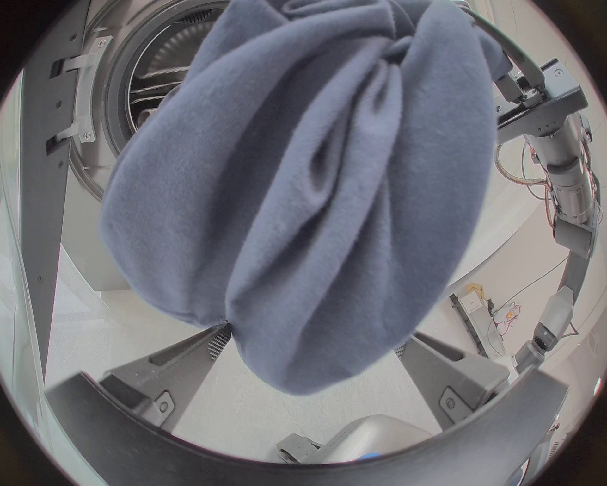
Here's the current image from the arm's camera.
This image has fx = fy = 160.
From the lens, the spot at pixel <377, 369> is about 551 mm away.
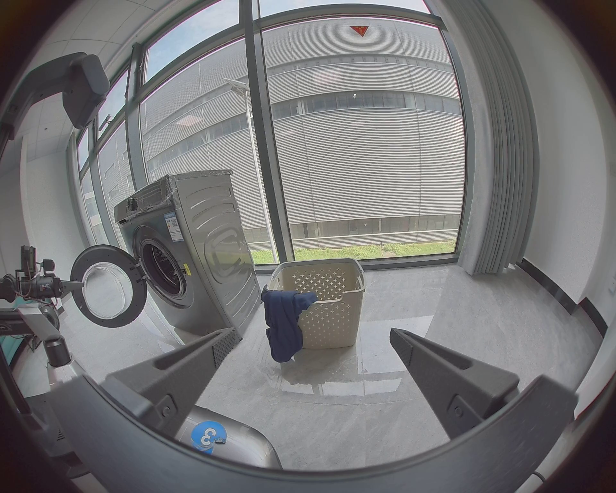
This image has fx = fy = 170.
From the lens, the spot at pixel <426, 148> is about 888 mm away.
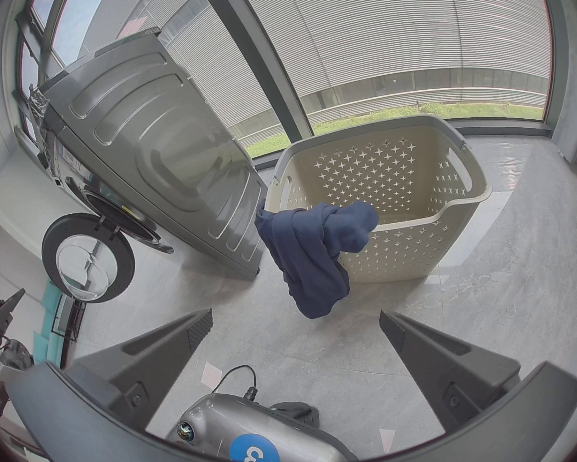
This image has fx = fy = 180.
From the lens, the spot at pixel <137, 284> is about 1108 mm away.
